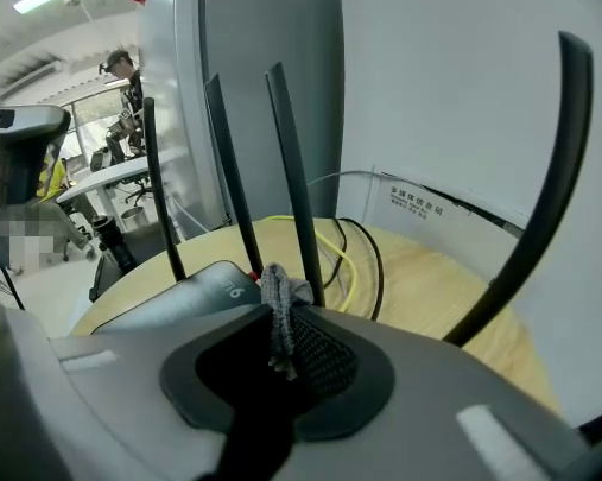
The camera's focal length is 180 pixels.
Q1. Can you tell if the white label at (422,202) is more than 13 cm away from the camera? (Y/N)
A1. Y

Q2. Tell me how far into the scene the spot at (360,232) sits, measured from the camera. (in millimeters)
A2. ~283 mm

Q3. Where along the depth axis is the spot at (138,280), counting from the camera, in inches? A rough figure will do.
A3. ~7 in

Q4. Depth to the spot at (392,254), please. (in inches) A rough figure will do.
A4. ~10 in

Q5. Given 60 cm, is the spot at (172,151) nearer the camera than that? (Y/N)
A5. Y

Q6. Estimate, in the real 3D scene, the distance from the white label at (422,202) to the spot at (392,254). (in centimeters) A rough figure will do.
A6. ~11 cm

